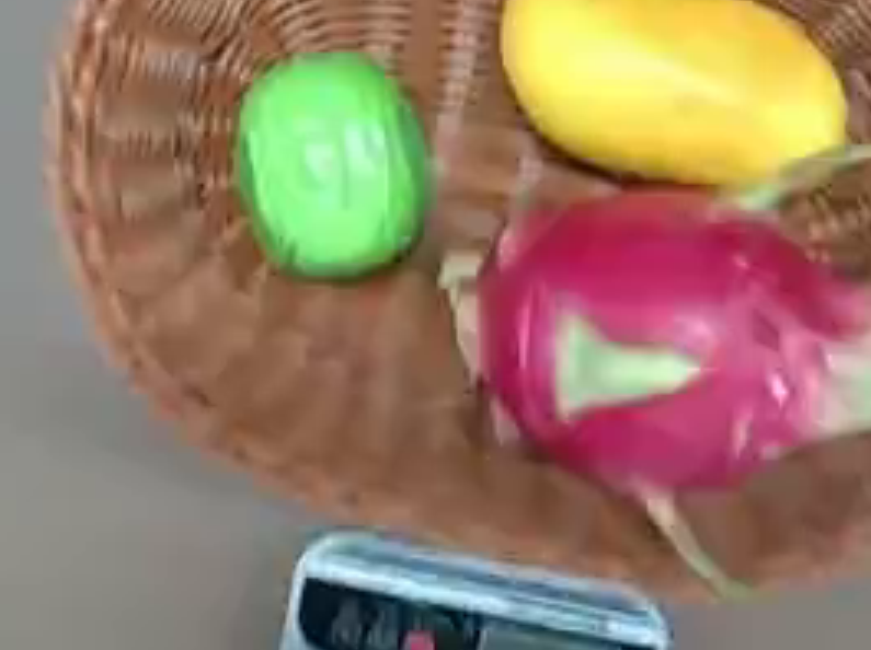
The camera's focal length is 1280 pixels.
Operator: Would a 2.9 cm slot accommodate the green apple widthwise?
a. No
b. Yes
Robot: a
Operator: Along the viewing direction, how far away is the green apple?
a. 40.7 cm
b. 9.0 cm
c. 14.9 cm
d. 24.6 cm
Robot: a
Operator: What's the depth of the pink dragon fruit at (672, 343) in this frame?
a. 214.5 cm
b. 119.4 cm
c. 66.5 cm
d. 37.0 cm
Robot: d
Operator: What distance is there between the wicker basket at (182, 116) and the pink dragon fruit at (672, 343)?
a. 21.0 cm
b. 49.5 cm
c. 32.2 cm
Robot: a
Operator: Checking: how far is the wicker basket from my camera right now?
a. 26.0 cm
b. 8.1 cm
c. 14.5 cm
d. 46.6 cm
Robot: d
